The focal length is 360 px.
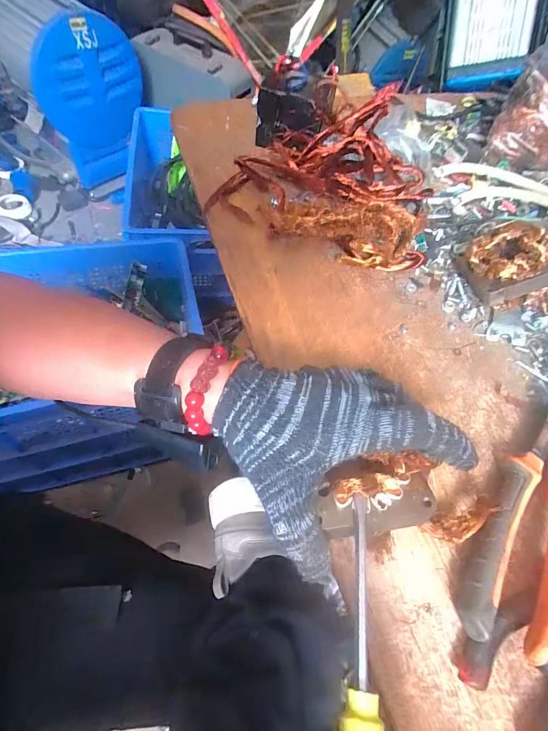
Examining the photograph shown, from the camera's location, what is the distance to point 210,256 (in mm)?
982

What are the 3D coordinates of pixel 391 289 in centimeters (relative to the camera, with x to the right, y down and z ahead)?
(12.2, -7.9, 37.2)

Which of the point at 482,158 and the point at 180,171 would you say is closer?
the point at 482,158

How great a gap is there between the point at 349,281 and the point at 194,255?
709mm

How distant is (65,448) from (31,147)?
1323 mm

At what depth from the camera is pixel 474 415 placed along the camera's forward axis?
307 millimetres

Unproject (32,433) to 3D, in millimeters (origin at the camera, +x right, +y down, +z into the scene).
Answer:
(-431, 121, 639)

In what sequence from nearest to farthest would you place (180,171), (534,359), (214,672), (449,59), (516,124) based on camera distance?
(214,672) → (534,359) → (516,124) → (449,59) → (180,171)

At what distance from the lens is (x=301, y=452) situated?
21.1 centimetres

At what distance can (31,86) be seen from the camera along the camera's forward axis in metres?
1.096

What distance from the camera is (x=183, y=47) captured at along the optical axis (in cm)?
123.3

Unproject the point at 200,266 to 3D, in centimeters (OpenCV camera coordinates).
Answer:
(-20.5, -27.8, 100.6)

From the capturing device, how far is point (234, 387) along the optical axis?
229 millimetres

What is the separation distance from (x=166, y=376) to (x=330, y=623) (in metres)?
0.273

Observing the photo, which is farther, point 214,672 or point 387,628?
point 214,672

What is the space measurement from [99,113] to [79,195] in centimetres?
30.8

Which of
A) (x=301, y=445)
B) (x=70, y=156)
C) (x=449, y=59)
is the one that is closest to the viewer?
(x=301, y=445)

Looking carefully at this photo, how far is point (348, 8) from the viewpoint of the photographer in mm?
1281

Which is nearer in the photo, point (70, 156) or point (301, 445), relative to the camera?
point (301, 445)

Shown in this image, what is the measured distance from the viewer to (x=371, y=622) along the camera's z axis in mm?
225

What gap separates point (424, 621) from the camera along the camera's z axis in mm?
227

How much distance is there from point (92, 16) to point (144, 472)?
4.188ft

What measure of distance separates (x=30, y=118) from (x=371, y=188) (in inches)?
52.75
